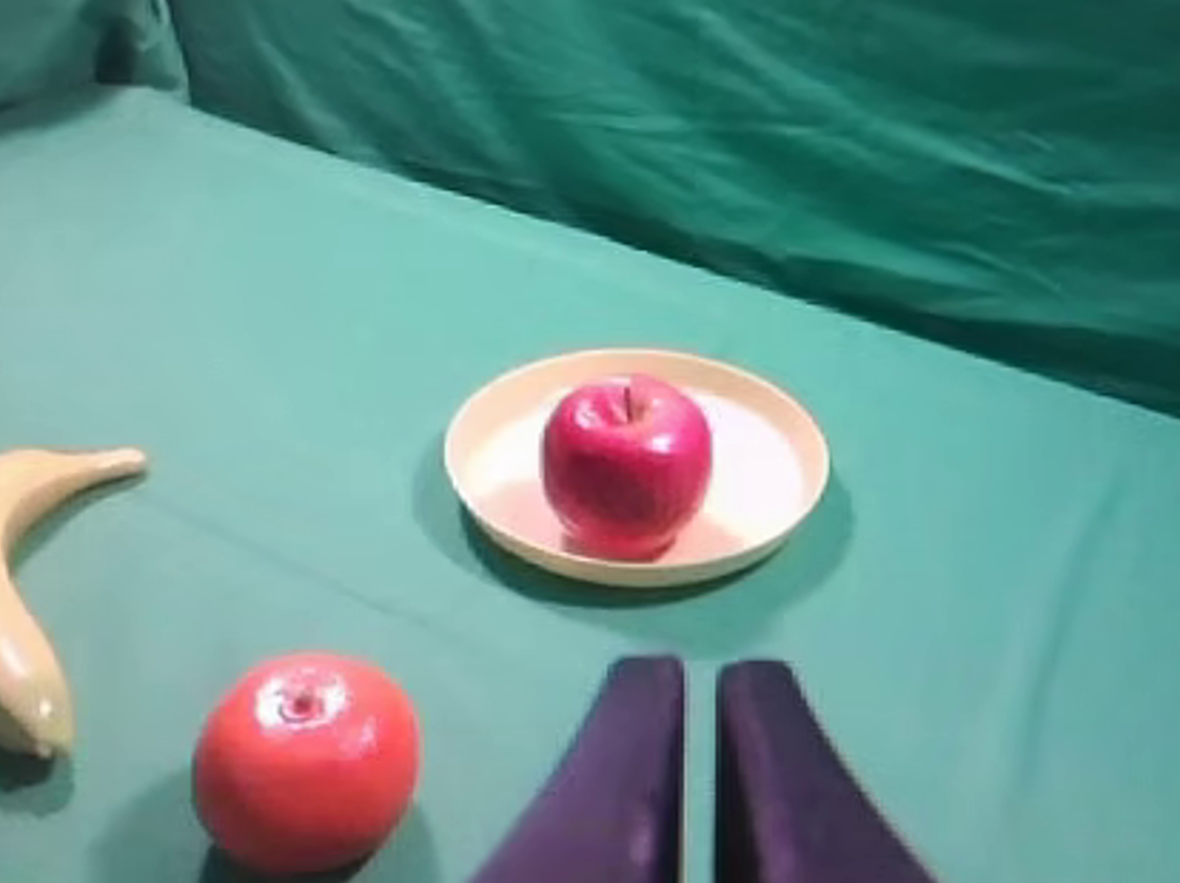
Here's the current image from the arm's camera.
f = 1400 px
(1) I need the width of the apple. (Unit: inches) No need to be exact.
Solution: 3 inches.
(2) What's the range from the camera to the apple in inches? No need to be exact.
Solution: 24 inches.
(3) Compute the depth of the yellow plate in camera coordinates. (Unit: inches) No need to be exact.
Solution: 27 inches.
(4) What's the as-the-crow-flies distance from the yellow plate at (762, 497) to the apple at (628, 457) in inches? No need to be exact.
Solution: 4 inches.
